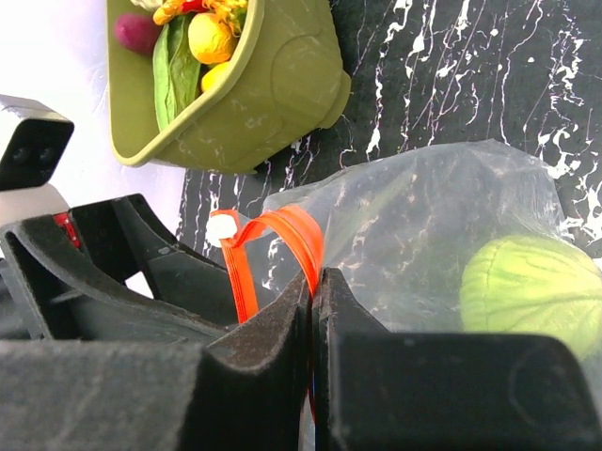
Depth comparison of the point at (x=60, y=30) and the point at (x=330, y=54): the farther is the point at (x=60, y=30).
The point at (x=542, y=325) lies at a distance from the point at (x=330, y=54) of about 34 centimetres.
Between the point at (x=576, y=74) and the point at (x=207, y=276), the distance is 33 centimetres.
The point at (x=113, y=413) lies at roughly 3 centimetres from the camera.
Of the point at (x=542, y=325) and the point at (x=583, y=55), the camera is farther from the point at (x=583, y=55).
